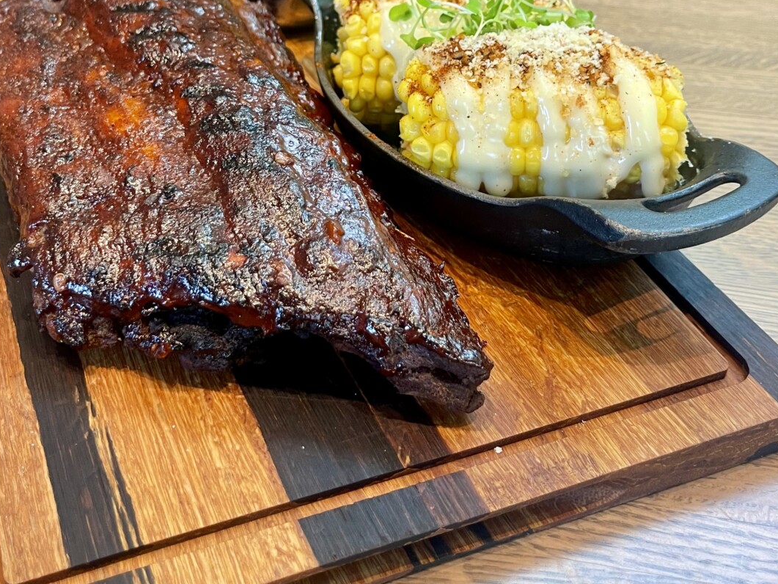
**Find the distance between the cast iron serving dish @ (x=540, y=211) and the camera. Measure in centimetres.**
42.5 cm

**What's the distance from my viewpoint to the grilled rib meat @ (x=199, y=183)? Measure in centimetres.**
42.7 cm

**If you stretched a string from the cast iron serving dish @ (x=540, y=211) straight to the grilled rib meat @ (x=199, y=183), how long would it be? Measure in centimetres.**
12.1 cm

